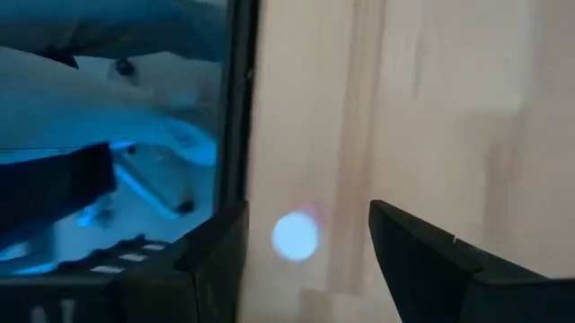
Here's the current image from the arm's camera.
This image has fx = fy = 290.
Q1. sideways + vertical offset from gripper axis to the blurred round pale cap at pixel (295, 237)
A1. left 0.7 cm and down 4.6 cm

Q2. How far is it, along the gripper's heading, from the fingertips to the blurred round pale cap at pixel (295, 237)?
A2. about 4.6 cm

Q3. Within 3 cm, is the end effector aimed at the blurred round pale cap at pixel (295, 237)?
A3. no

